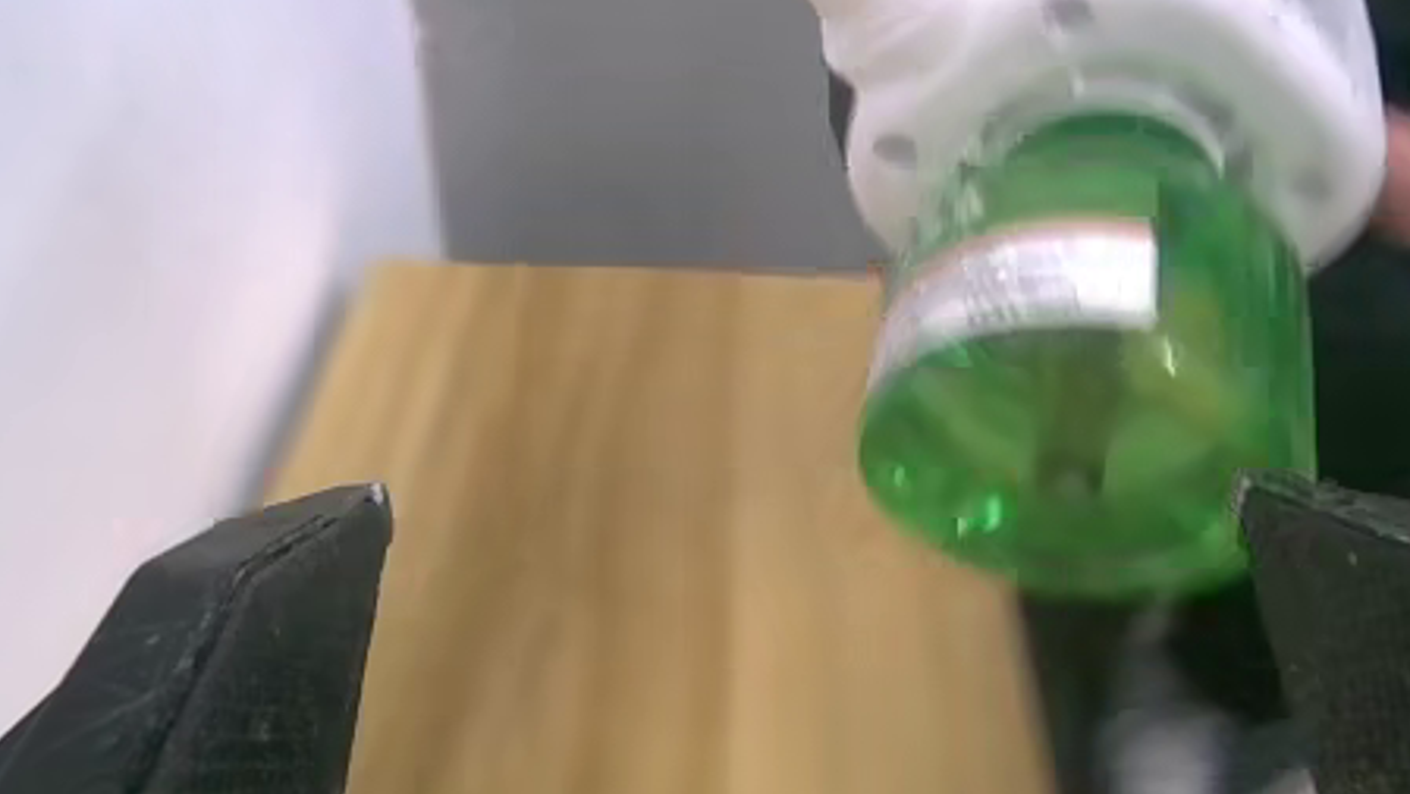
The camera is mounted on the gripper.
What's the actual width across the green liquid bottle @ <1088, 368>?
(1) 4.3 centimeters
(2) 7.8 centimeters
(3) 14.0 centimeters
(1) 4.3 centimeters
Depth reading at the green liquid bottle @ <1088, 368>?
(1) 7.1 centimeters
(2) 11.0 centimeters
(2) 11.0 centimeters
